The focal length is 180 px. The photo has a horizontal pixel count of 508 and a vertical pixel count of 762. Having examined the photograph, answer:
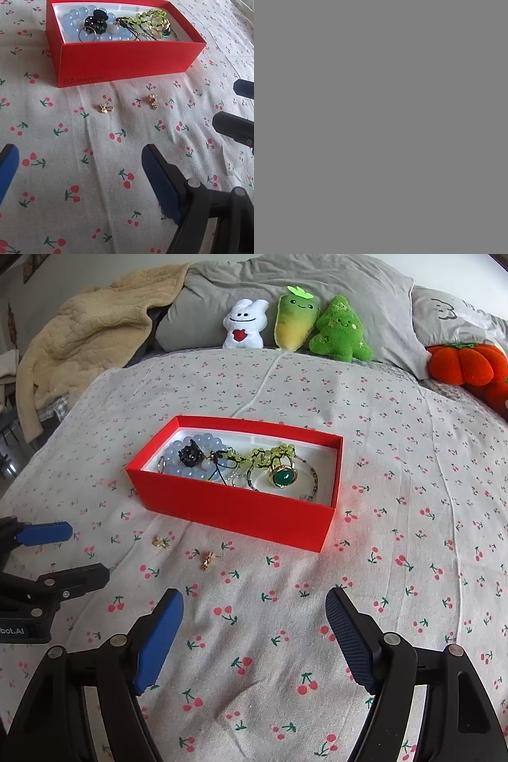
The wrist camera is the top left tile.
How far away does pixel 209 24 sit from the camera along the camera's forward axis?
356 mm

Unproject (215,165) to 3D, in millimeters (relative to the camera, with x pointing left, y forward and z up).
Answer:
(-101, 184, -45)

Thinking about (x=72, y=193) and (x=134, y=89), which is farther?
(x=134, y=89)

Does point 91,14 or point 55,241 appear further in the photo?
point 91,14

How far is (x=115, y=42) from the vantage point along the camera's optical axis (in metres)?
0.137

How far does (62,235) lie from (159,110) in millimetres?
148

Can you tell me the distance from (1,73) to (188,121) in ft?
0.679

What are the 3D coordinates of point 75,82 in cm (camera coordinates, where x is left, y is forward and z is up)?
(4.9, 16.6, 4.2)

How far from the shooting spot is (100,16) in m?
0.154

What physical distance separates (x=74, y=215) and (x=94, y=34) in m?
0.155

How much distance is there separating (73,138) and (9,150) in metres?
0.063

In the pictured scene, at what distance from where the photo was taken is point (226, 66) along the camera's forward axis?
0.289m

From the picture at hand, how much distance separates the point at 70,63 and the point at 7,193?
11.8 cm

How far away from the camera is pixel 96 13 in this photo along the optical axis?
0.500 feet

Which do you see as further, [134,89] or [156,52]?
[134,89]

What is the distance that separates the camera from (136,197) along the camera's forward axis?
144mm

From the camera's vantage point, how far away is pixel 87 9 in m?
0.162

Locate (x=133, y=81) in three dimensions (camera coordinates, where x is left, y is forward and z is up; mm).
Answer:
(-8, 200, 50)

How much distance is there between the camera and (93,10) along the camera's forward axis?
16.5 cm

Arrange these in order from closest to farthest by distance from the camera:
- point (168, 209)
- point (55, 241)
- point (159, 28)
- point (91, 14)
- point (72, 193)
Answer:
1. point (168, 209)
2. point (55, 241)
3. point (72, 193)
4. point (91, 14)
5. point (159, 28)

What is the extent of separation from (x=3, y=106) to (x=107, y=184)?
0.111m

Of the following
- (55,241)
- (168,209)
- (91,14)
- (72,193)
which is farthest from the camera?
(91,14)

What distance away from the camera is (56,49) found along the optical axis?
0.460 ft
